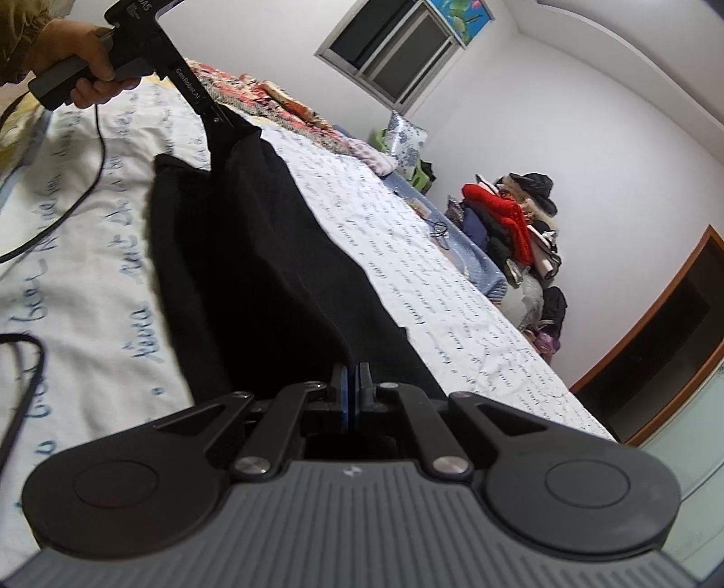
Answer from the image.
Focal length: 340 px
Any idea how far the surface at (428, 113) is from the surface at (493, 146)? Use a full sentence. The actual distance between the surface at (428, 113) and the surface at (493, 146) is close to 73 cm.
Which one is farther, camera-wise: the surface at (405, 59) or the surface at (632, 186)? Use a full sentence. Of the surface at (405, 59) and the surface at (632, 186), the one farther from the camera is the surface at (405, 59).
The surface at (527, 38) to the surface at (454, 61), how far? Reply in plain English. Straight-line distance, the surface at (527, 38) to the surface at (454, 61): 104 cm.
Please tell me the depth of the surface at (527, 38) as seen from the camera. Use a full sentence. Seen from the camera, the surface at (527, 38) lies at a depth of 254 cm.
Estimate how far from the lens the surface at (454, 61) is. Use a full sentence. Seen from the camera, the surface at (454, 61) lies at a depth of 265 cm.
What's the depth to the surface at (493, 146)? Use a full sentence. The camera is separated from the surface at (493, 146) by 280 cm.
